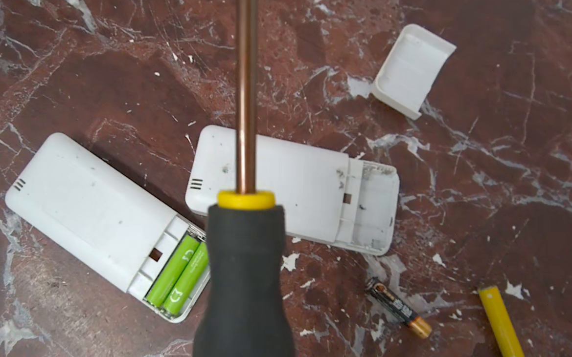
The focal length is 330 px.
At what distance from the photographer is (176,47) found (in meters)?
0.235

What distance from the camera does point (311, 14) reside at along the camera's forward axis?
0.256 meters

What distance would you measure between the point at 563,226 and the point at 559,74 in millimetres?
102

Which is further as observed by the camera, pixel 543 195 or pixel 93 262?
pixel 543 195

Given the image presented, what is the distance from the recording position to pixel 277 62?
24.3 centimetres

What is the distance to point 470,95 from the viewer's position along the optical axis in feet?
0.846

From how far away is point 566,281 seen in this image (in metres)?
0.234

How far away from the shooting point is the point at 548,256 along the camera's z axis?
9.33 inches

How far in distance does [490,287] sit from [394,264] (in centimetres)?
5.6

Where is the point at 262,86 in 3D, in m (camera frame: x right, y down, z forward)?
(-0.019, -0.059, 0.237)

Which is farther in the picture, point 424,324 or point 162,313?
point 424,324

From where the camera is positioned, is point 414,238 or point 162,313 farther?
point 414,238

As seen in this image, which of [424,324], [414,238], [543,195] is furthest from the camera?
[543,195]

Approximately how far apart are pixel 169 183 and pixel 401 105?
16.1 centimetres

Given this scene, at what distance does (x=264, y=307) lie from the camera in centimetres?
6.4

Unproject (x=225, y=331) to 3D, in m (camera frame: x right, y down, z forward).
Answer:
(-0.012, 0.028, 0.061)

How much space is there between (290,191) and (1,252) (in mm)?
187

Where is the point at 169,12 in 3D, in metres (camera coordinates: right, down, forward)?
(-0.086, -0.112, 0.240)

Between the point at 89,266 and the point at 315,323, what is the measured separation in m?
0.141

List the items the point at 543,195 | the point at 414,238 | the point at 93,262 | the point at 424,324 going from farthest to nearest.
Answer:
the point at 543,195 > the point at 414,238 > the point at 424,324 > the point at 93,262

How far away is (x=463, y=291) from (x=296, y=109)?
0.153 metres

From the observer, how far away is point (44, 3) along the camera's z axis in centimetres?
22.8

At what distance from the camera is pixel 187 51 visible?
0.235m
